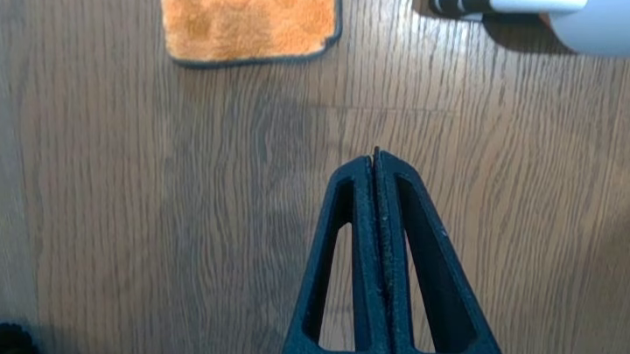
Is pixel (619, 219) less than 70 cm out from the lens? Return JSON.
Answer:
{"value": true}
what is distance between pixel (619, 219) and pixel (553, 295)
(in cm) Return JSON.
Answer:
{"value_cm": 8.9}
Compute the depth of pixel (551, 59) in camera coordinates. (in cm) Return JSON.
Answer:
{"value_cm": 45.2}
In terms of depth, which comes first from the camera: pixel (270, 312) or pixel (290, 3)? Return JSON.
Answer:
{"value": "pixel (290, 3)"}
Need depth of pixel (13, 180) from the camera. (in cm) Return JSON.
Answer:
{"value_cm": 49.6}
